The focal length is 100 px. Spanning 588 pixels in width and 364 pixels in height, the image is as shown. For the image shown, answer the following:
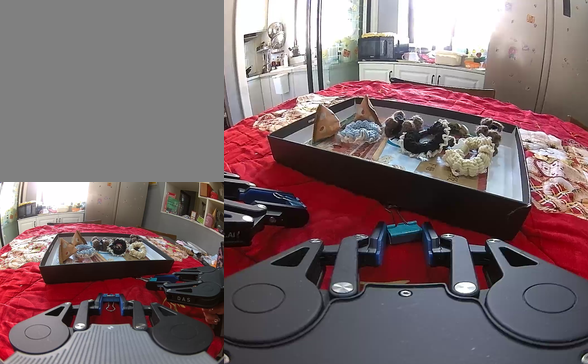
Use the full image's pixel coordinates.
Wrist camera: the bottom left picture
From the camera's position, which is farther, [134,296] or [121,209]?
[121,209]

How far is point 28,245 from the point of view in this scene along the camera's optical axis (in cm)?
31.3

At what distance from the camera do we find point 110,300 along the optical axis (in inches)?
5.17

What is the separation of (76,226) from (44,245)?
311 millimetres

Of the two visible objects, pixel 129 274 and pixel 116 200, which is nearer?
pixel 129 274

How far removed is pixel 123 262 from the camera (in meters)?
0.198

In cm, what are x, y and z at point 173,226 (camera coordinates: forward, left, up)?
(103.7, -76.6, 54.5)

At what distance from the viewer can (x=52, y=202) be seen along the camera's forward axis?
159.4cm

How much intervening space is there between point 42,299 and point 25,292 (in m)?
0.043

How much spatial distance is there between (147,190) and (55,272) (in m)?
1.924

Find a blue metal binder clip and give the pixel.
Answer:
(110, 294)

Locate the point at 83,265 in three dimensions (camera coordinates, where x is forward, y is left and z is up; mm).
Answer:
(176, 47, 9)

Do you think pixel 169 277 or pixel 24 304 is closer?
pixel 24 304

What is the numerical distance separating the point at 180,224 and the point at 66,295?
1298mm

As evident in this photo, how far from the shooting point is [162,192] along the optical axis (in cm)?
104.8

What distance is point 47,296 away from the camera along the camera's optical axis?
15.1 cm

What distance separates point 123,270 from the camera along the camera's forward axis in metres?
0.210

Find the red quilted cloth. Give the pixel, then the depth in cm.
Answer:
[42,288], 16.2 cm

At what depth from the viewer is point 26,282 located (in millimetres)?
165
